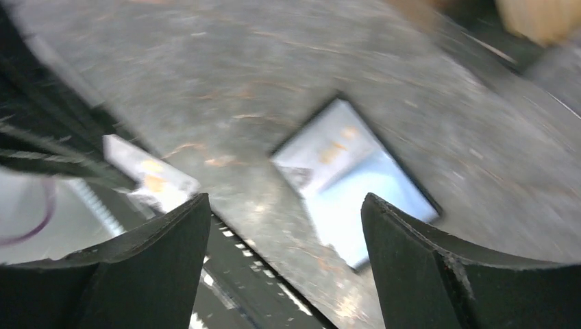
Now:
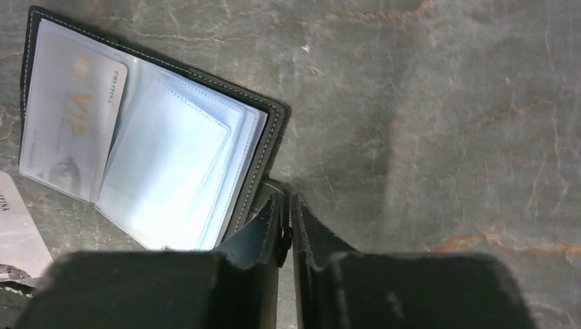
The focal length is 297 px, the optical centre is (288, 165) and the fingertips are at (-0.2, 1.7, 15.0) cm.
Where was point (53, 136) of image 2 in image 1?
[309, 154]
